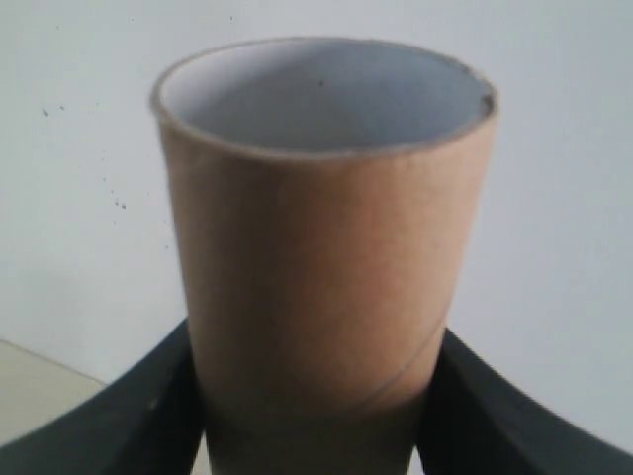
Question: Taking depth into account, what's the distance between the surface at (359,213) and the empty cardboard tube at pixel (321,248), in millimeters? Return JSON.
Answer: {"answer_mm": 7}

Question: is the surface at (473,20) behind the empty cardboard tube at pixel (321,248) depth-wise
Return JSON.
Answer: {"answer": true}

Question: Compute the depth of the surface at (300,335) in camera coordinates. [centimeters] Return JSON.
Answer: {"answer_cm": 7.2}

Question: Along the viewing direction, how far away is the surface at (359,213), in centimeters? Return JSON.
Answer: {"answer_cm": 6.4}

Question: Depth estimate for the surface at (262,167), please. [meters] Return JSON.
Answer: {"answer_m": 0.060}

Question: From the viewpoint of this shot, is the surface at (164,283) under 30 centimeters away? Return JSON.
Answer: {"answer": false}

